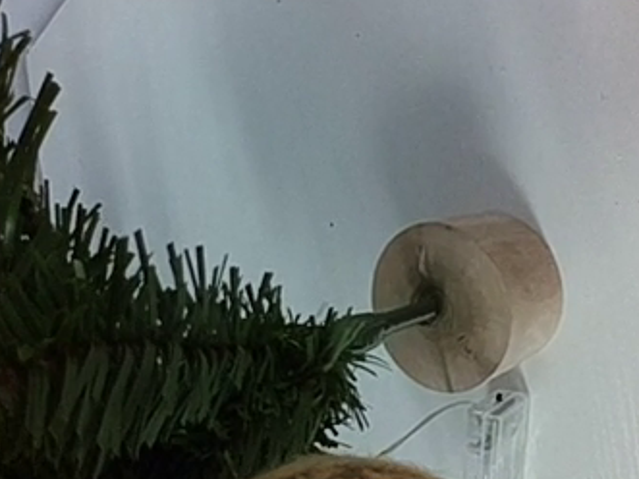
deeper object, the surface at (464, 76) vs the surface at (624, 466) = the surface at (464, 76)
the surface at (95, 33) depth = 0.59 m
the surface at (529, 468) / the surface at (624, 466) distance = 0.05 m
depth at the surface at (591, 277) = 0.27 m
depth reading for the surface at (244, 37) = 0.42 m
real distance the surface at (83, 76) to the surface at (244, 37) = 0.26 m
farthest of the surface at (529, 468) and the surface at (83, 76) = the surface at (83, 76)
